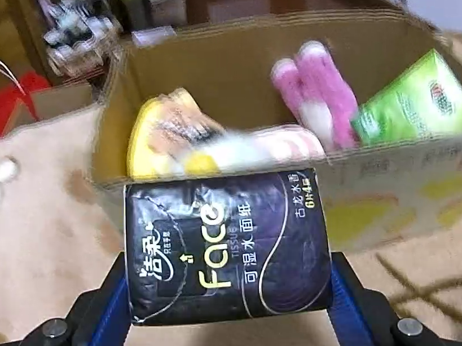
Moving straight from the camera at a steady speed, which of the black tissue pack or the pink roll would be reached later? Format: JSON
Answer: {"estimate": "the pink roll"}
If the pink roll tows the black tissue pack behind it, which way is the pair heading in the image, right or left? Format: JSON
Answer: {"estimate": "right"}
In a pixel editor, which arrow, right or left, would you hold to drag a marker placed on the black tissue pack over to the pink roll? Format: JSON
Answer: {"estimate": "right"}
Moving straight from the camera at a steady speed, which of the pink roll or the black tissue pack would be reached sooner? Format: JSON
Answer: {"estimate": "the black tissue pack"}
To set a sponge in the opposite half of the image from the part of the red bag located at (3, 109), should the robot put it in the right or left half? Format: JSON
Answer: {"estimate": "right"}
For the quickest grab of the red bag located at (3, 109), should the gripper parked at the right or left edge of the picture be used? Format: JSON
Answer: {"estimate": "left"}
